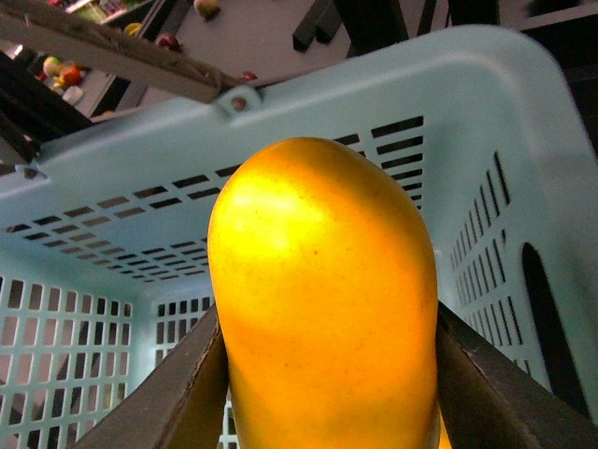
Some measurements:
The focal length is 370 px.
1. What planar move lines the claw up with the mango, no forward motion? [mm] Reply in plain English.
3 mm left and 22 mm up in the end effector's frame.
2. Compute the depth of the mango in camera coordinates. [mm] Tell me briefly.
Its depth is about 69 mm.
